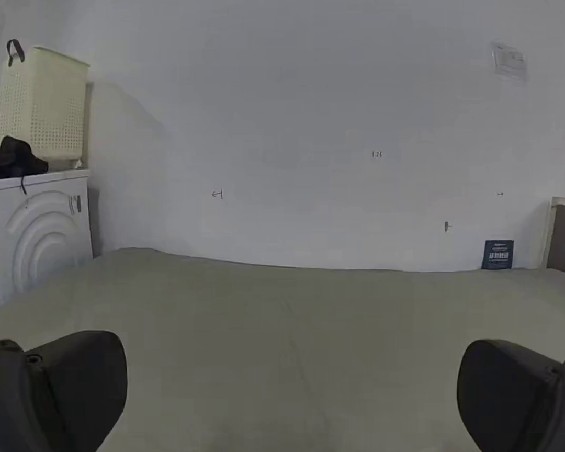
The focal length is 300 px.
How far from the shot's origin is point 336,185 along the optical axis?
3.796 ft

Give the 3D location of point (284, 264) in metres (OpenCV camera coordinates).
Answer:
(0.009, 0.165, 1.247)

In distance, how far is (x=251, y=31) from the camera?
1.060 metres

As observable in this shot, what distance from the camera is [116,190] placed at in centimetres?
126.5

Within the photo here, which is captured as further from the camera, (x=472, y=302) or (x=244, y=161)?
(x=244, y=161)

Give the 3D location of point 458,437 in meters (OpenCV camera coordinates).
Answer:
(0.274, 0.349, 0.345)

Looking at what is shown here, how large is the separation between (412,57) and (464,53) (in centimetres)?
26.2

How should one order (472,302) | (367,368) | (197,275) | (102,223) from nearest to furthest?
1. (367,368)
2. (472,302)
3. (197,275)
4. (102,223)

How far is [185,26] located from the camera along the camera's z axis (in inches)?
42.44

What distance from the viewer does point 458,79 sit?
3.308 feet

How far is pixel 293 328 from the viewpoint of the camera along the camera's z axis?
28.16 inches

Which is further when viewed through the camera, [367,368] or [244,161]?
[244,161]

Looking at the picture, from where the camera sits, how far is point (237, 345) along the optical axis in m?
0.630

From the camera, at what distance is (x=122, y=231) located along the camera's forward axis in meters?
1.302

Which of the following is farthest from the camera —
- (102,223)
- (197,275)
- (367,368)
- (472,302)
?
(102,223)

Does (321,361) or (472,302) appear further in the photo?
(472,302)

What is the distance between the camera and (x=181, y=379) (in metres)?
0.501

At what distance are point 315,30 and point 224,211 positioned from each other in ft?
2.787

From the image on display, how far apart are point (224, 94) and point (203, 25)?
351 mm

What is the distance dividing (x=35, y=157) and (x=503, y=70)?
1972 mm

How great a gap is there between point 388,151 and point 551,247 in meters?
0.941

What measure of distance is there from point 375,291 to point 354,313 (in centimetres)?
19.3

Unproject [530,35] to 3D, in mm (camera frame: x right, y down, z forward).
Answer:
(1210, -901, 893)
